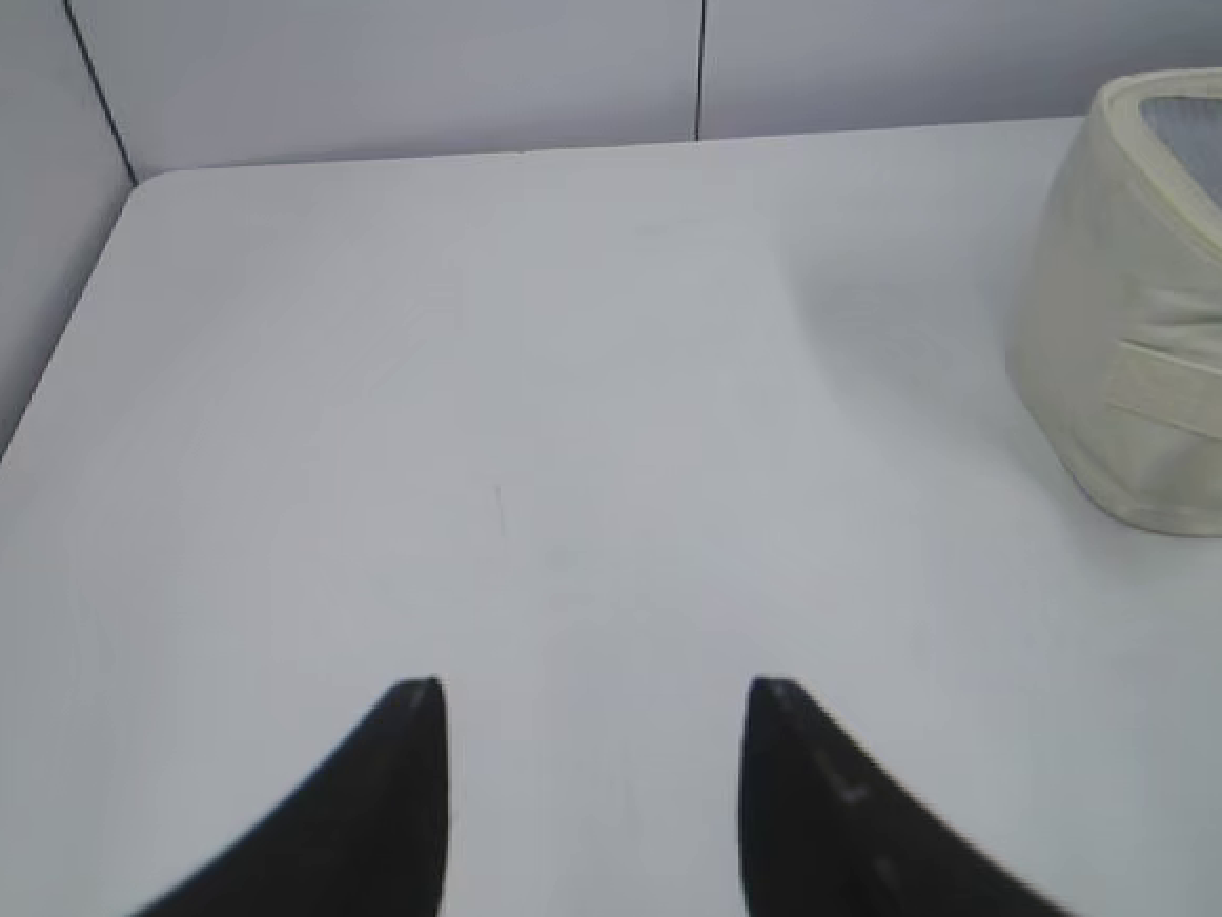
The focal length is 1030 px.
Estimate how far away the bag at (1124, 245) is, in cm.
42.7
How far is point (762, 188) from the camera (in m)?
0.64
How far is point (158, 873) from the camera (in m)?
0.35
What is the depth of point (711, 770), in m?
0.37
